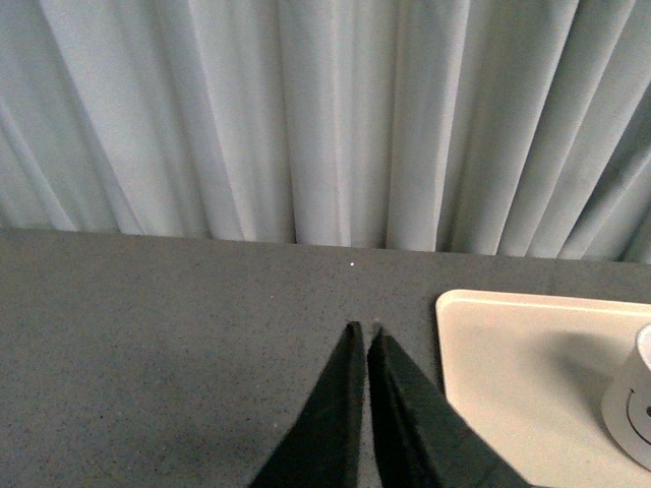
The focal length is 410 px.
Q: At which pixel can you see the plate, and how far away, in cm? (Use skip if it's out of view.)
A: (509, 356), 41.5 cm
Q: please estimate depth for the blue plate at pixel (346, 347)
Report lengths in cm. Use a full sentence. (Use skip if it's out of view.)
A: skip
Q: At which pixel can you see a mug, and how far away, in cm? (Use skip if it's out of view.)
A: (633, 408), 30.9 cm
